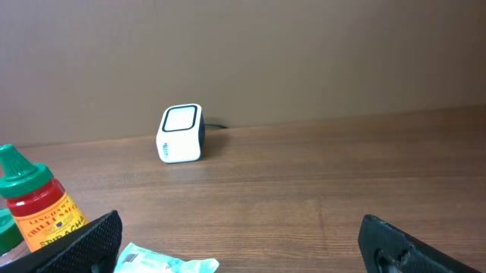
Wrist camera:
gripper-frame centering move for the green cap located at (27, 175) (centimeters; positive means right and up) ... [-19.9, -5.7]
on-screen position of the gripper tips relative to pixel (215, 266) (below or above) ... above
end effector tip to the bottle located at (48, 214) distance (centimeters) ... 23.7
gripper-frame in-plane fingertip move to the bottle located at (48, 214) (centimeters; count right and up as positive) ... [-18.7, -9.7]
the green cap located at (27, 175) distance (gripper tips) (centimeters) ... 23.8
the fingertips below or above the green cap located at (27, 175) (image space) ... below
